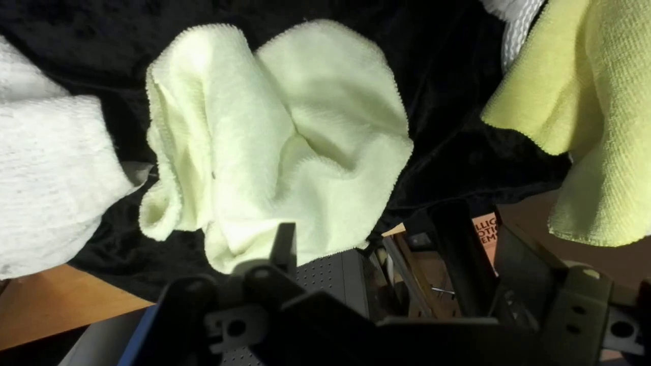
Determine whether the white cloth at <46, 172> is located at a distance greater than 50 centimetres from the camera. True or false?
False

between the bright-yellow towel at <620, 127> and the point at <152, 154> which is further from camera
The point at <152, 154>

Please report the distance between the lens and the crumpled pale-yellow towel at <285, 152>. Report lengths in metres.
About 0.219 metres

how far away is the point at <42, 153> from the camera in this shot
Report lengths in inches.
About 8.9 inches

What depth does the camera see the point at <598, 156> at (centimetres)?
About 21.0 centimetres

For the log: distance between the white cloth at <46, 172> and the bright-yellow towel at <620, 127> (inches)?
About 12.9 inches

